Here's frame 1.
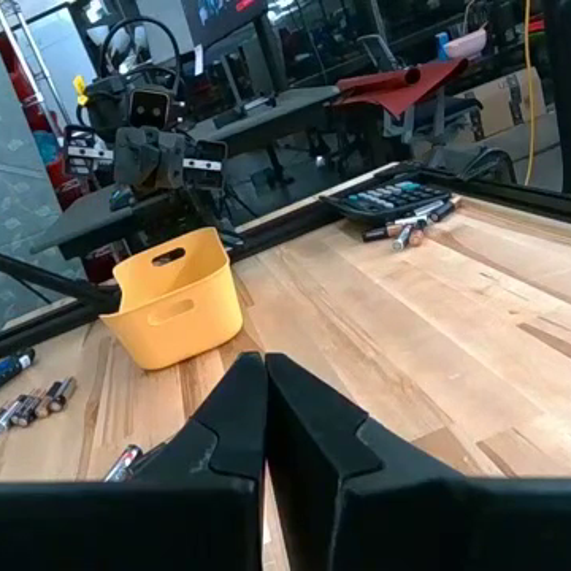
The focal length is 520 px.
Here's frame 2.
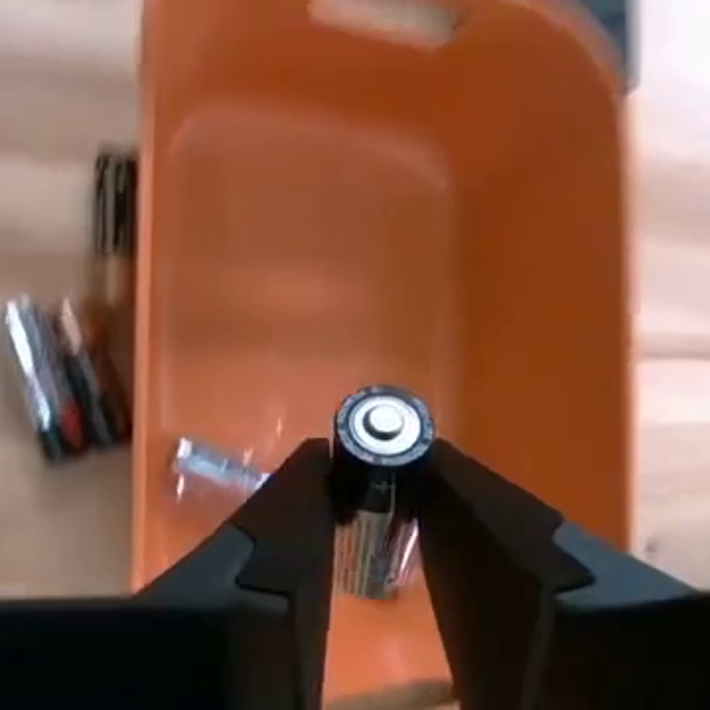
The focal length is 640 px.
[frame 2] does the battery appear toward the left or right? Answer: Left.
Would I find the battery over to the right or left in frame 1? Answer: Left.
